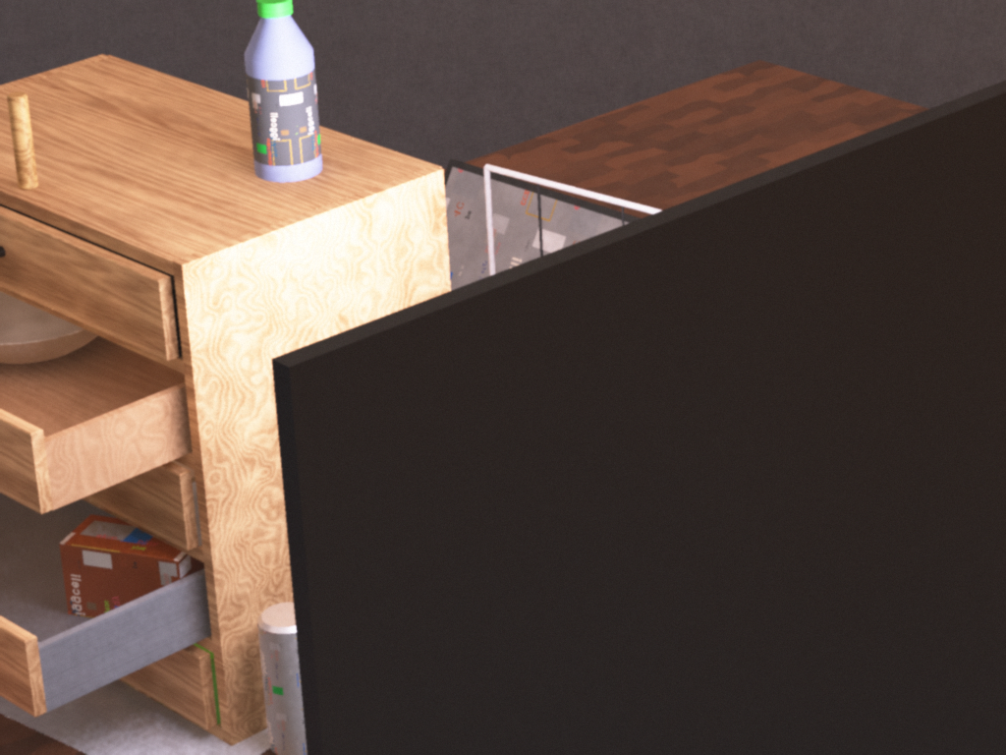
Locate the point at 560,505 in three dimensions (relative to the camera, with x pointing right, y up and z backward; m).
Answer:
(0.043, -0.096, -2.166)

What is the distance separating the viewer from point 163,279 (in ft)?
7.856

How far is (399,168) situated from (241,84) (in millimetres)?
2848

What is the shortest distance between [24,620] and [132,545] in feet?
0.420

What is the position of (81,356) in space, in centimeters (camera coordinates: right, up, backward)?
(-39.0, 2.0, -266.1)

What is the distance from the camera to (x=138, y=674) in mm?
2633

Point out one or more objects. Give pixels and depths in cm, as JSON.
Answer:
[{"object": "cylinder", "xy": [23, 141], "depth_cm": 253.8}]

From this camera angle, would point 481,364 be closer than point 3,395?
Yes

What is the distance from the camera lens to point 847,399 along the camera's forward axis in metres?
2.358

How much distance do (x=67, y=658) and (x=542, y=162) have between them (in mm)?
1600

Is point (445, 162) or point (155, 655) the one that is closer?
point (155, 655)

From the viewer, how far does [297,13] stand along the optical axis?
531.2 cm

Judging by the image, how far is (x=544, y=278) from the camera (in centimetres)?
208.5

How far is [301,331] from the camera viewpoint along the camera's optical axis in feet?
8.173

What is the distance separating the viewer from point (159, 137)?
8.759ft

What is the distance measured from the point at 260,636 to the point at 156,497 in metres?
0.151

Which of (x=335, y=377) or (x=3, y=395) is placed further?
(x=3, y=395)

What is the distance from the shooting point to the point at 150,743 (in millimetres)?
2582
